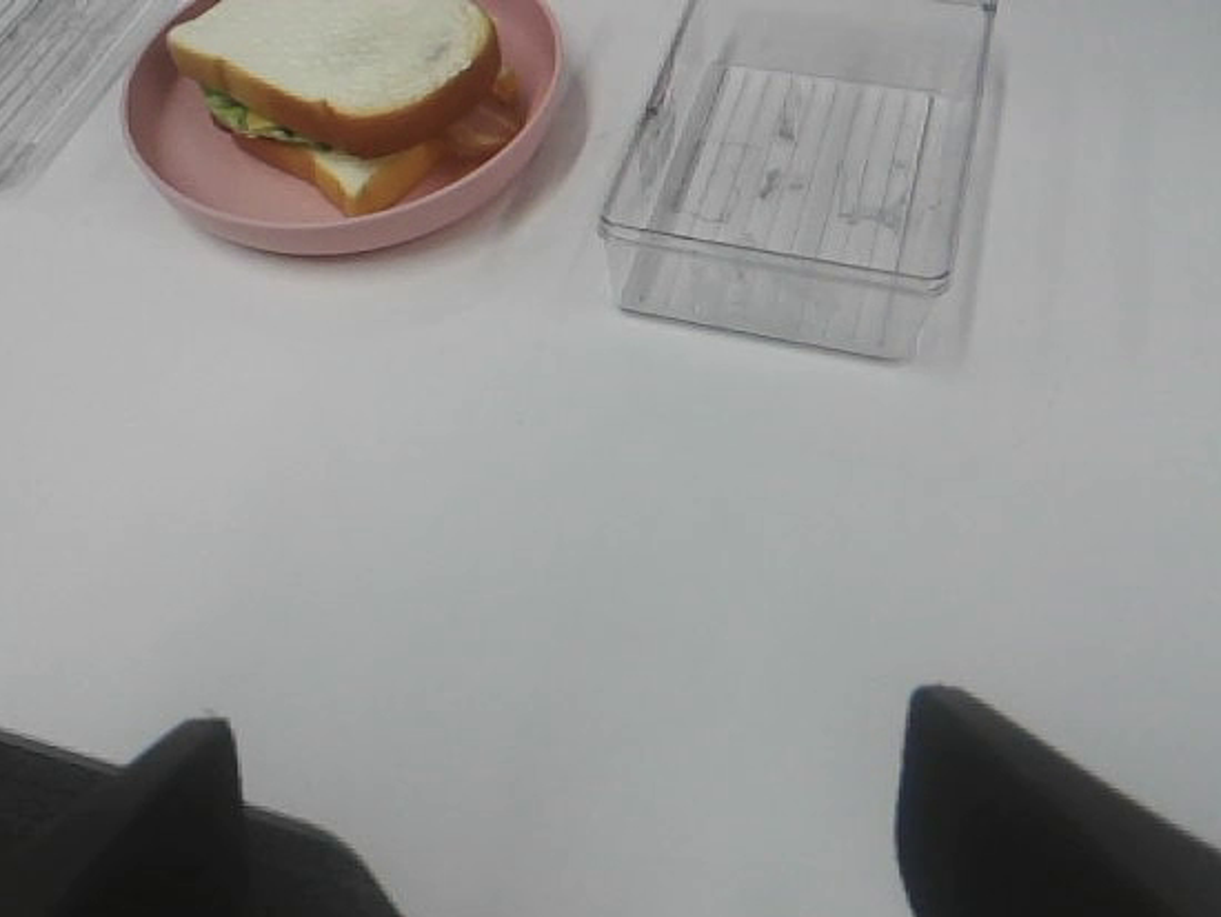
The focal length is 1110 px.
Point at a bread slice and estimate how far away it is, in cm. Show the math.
Pixel: (360, 76)
Endpoints: (194, 78), (493, 78)
Span in pixels = 493 − 194 = 299 px
Real span ≈ 13.4 cm
Depth = focal length × real span ÷ span in pixels = 1110 × 13.4 ÷ 299 = 49.7 cm
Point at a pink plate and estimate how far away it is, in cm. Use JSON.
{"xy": [236, 198], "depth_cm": 50.1}
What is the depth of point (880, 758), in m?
0.348
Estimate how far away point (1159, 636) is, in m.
0.367
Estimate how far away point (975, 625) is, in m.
0.372
